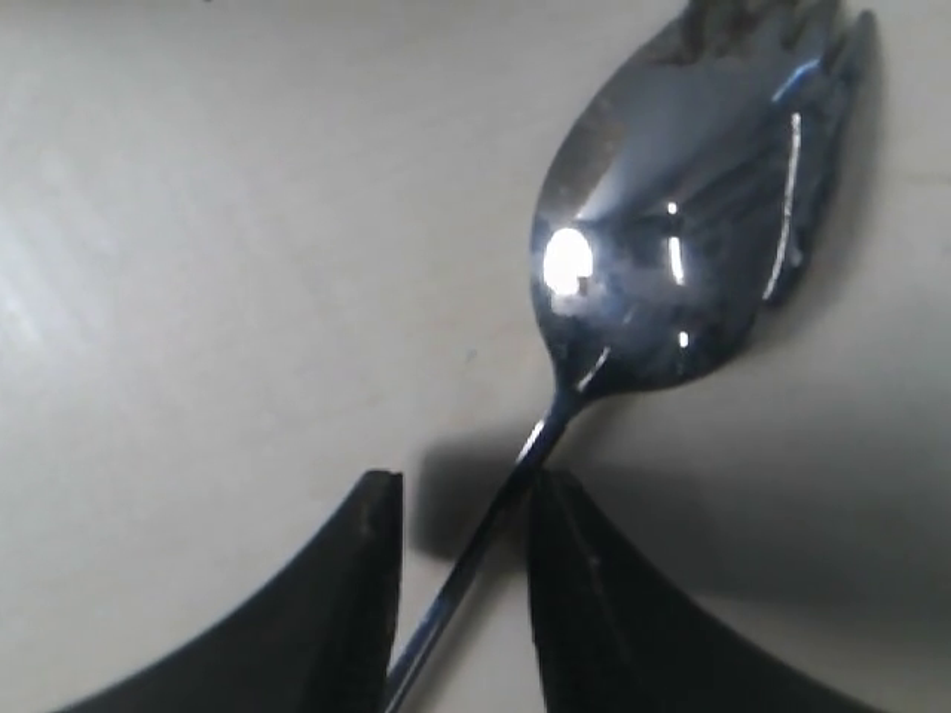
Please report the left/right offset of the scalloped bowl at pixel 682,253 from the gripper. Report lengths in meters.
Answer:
0.031 to the right
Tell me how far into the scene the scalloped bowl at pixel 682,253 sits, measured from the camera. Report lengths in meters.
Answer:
0.107
